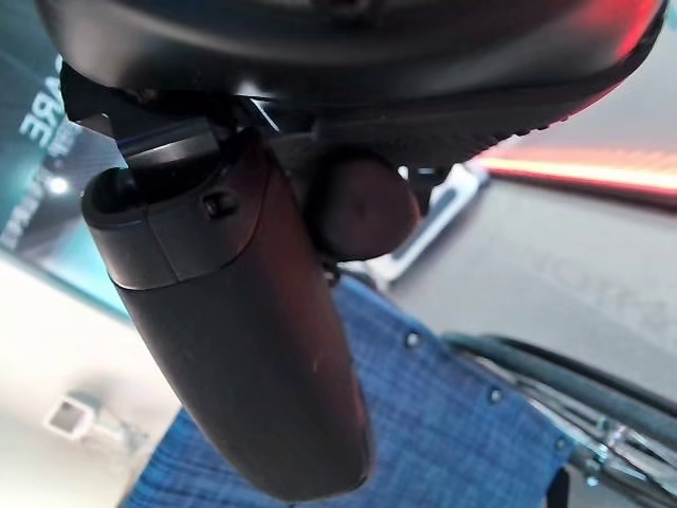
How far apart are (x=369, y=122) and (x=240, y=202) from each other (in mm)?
28

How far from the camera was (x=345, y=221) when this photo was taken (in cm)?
7.4

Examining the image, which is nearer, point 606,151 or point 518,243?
point 606,151

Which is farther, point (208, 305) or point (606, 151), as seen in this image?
point (606, 151)

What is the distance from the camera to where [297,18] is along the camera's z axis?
0.151 ft

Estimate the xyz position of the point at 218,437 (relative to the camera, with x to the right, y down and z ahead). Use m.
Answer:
(-0.028, 0.041, 0.076)

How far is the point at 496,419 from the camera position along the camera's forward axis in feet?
1.01

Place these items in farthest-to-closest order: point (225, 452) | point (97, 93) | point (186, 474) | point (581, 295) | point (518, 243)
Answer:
point (518, 243) → point (581, 295) → point (186, 474) → point (225, 452) → point (97, 93)

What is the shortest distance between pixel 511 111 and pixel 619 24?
0.061 feet

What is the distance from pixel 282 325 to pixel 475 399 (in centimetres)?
29.2

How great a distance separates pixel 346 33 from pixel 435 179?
0.185 feet

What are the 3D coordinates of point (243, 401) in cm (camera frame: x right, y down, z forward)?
(-2.1, 3.1, 7.2)

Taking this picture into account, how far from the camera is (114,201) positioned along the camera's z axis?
63 mm

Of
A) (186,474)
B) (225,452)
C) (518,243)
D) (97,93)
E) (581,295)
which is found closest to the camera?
(97,93)

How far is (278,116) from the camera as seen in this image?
0.197 ft

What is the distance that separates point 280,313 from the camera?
0.221 feet

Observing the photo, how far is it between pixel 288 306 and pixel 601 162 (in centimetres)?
110.9

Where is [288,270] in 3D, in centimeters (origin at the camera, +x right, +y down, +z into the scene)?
(-1.0, 0.2, 6.8)

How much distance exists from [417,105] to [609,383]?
343mm

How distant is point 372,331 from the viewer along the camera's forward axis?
0.869 feet

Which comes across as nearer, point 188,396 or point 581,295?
point 188,396

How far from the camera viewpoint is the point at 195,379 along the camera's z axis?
0.232 feet

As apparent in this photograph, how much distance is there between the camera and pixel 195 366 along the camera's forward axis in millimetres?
69
